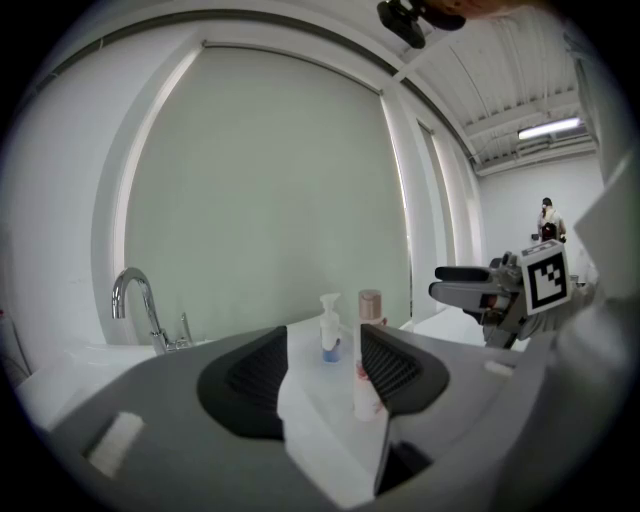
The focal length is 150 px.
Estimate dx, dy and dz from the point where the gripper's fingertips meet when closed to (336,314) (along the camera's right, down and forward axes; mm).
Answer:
(25, 90, 231)

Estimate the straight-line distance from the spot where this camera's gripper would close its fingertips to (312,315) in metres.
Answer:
0.53

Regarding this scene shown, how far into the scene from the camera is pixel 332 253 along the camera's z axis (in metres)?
0.67

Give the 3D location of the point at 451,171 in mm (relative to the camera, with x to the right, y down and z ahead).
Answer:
(1657, -1063, 1440)

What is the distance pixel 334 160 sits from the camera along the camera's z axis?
702 millimetres

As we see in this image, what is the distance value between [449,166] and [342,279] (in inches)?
84.41

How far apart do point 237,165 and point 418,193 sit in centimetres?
113.7

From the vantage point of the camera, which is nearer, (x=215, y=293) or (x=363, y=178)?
(x=215, y=293)

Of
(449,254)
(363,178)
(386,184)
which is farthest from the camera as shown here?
(449,254)

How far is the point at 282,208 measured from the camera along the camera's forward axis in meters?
0.57

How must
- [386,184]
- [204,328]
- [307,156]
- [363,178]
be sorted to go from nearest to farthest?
[204,328] → [307,156] → [363,178] → [386,184]

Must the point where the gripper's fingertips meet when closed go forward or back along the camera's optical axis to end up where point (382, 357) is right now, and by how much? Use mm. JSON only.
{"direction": "back", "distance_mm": 41}

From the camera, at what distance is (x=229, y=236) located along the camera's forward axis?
0.48 metres

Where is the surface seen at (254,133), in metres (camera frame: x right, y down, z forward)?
(-0.298, -0.528, 0.522)

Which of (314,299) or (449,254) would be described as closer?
(314,299)

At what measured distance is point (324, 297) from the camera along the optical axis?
1.108ft

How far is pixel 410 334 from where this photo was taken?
0.07m

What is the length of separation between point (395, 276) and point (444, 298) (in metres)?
0.77

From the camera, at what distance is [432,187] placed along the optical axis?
0.93m

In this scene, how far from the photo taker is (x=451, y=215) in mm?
1514

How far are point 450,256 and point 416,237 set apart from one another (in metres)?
0.88

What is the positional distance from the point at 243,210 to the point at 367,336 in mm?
565

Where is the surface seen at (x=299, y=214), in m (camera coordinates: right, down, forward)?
(-0.095, -0.163, 0.603)

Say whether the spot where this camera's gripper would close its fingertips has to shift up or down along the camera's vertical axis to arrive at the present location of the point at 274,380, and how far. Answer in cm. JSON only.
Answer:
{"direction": "down", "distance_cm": 2.0}

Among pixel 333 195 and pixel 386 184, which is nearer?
pixel 333 195

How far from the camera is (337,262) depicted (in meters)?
0.68

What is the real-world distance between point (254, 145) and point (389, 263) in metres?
0.91
